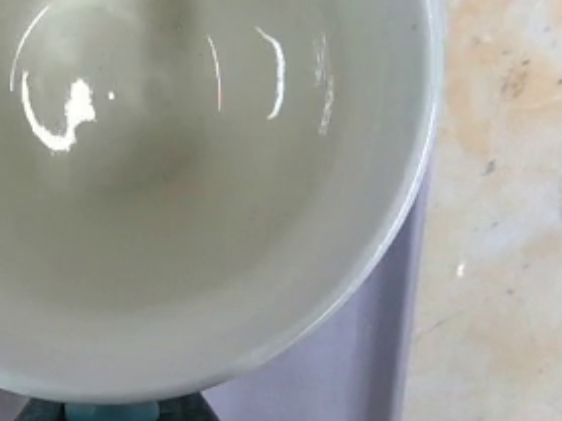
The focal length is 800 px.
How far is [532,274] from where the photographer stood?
224 mm

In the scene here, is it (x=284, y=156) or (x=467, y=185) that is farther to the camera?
(x=467, y=185)

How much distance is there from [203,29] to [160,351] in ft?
0.21

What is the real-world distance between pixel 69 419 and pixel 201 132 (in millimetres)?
62

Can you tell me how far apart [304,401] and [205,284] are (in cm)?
10.5

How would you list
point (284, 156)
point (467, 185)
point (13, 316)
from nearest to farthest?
point (13, 316)
point (284, 156)
point (467, 185)

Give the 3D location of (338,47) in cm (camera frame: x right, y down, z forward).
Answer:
(0.8, -2.4, 12.2)

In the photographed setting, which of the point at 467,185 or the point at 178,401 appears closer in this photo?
the point at 178,401

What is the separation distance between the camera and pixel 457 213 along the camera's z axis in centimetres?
21.8

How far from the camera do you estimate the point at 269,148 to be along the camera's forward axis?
0.13m

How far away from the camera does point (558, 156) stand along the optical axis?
0.22 metres

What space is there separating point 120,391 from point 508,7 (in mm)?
156

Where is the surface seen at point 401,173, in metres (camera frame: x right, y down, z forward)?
(0.015, -0.005, 0.109)

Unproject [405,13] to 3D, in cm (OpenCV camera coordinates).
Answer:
(1.6, -2.6, 11.1)

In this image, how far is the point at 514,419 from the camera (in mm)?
228

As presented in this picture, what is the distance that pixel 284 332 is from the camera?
0.346ft

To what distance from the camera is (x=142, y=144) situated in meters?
0.15

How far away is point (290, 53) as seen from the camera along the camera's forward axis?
13.0 cm

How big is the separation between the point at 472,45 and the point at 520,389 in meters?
0.09

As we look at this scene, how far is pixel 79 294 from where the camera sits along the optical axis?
0.379 feet

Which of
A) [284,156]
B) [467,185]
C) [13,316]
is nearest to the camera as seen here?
[13,316]

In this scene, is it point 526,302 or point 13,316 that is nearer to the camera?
point 13,316
